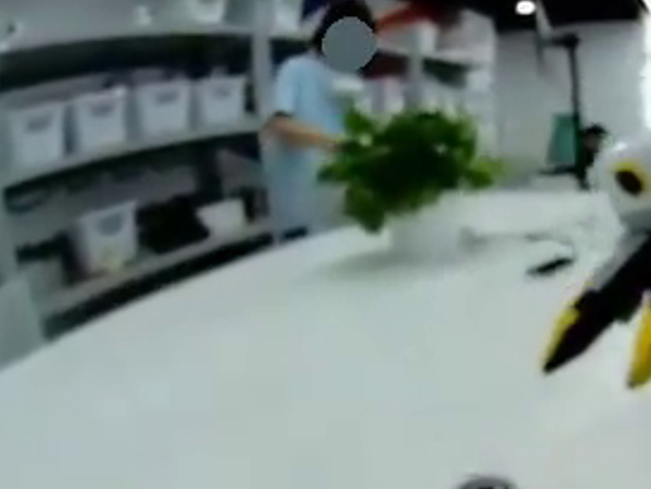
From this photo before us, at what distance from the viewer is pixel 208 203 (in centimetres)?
279.9

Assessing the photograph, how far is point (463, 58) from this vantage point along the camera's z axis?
4164 millimetres

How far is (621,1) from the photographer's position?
4.116m

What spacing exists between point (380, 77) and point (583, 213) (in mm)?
2693

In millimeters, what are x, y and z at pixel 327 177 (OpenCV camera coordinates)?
(0, -126, 966)

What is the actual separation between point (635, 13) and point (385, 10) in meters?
2.472

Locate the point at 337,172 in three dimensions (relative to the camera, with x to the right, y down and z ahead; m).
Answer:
(0.018, -0.134, 0.959)

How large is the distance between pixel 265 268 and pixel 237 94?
1.593 m

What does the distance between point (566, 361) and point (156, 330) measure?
0.729m

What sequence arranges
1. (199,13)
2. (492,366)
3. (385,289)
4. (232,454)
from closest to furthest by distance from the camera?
(232,454), (492,366), (385,289), (199,13)

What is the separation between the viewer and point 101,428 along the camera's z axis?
19.95 inches

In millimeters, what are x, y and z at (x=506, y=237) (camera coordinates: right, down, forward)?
(394, -22, 1071)

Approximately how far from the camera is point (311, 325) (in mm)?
690

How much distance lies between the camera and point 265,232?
9.983 ft

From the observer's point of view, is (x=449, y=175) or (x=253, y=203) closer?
(x=449, y=175)

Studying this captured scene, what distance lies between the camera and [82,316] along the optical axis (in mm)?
2339

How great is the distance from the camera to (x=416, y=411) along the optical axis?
0.400m

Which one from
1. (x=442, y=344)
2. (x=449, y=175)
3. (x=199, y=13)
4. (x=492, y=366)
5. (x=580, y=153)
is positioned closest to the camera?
(x=492, y=366)

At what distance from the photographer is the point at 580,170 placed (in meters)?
2.059

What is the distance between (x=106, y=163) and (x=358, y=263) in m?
1.827

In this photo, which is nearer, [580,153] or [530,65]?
[580,153]

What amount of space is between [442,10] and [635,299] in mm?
4620

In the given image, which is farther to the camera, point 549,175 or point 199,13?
point 199,13
